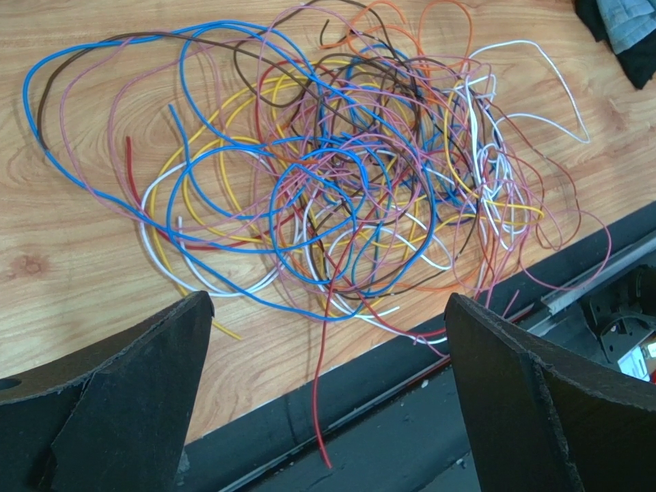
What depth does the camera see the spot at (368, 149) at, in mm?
304 mm

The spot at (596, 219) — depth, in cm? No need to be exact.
46 cm

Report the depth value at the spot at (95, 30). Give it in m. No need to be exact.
0.25 m

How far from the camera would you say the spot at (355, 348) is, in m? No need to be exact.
0.30 m

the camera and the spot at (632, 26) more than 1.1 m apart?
no

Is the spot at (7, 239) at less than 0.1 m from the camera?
no

